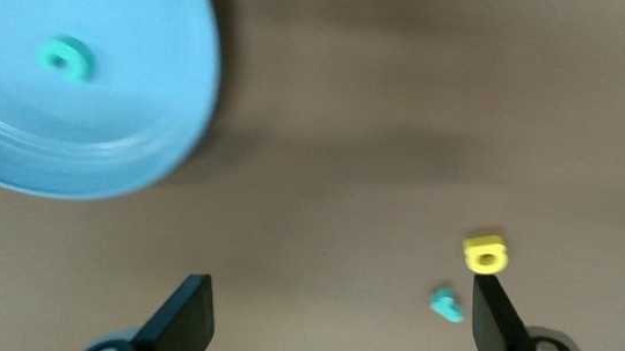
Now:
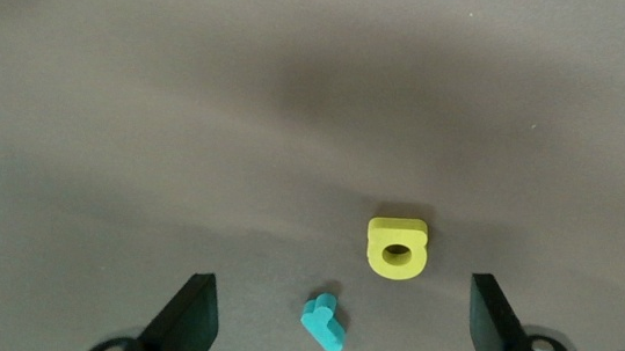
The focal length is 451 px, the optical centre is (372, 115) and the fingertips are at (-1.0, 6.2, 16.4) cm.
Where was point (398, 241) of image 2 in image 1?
[486, 252]
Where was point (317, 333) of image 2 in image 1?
[443, 312]
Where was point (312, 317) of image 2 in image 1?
[438, 304]
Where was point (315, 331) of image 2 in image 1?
[442, 311]
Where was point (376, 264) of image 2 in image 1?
[473, 267]
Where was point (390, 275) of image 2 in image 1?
[484, 271]
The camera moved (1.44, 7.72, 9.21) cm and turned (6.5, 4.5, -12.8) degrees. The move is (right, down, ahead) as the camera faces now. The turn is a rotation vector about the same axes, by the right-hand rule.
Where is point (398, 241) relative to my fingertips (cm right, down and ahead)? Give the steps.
Same point in image 1: (486, 252)
Lens distortion: small
Without the rotation = (486, 252) rotated by (-6.5, -4.5, 12.8) degrees = (414, 326)
Disparity in y = 326 - 241 = 85 px
Pixels from centre = 326 - 115 = 211 px
Depth = (focal length * move down - pixels from centre * move ahead) / disparity = (451 * 7.72 - 211 * 9.21) / 85 = (3481.72 - 1943.31) / 85 = 1538.41 / 85 = 18.1 cm
Right of the camera = (x - centre x) * depth / focal length = (398 - 372) * 18.1 / 451 = 1.0 cm
Down from the camera = (y - centre y) * depth / focal length = (241 - 115) * 18.1 / 451 = 5.1 cm
From the fingertips = (right, down, depth) - fingertips = (1.0, 5.1, 18.1) - (-1.0, 6.2, 16.4) = (2.0, -1.1, 1.7) cm
Between the fingers? no
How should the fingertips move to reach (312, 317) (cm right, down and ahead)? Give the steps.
Same point in image 1: (438, 304)
Lens distortion: small
Without the rotation = (438, 304) rotated by (-6.5, -4.5, 12.8) degrees = (354, 373)
Disparity in y = 373 - 317 = 56 px
Pixels from centre = 373 - 115 = 258 px
Depth = (focal length * move down - pixels from centre * move ahead) / disparity = (451 * 7.72 - 258 * 9.21) / 56 = (3481.72 - 2376.18) / 56 = 1105.54 / 56 = 19.7 cm
Right of the camera = (x - centre x) * depth / focal length = (312 - 372) * 19.7 / 451 = -2.6 cm
Down from the camera = (y - centre y) * depth / focal length = (317 - 115) * 19.7 / 451 = 8.8 cm
From the fingertips = (right, down, depth) - fingertips = (-2.6, 8.8, 19.7) - (-1.0, 6.2, 16.4) = (-1.6, 2.6, 3.3) cm
Between the fingers? no
